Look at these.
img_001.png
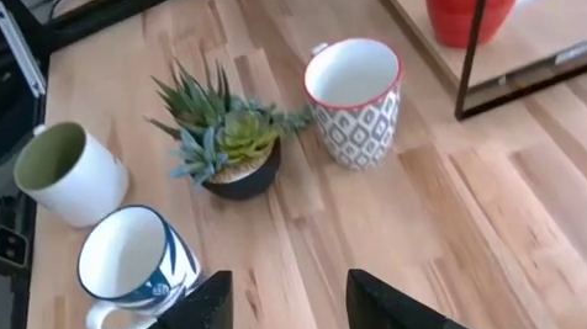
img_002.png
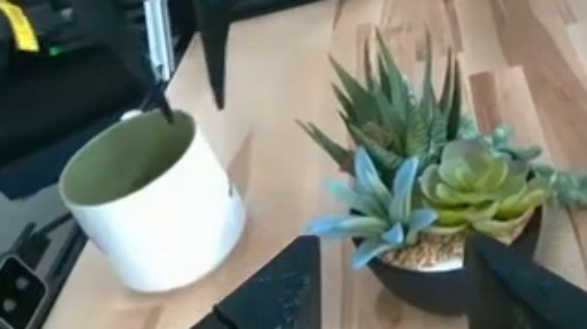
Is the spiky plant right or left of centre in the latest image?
Right

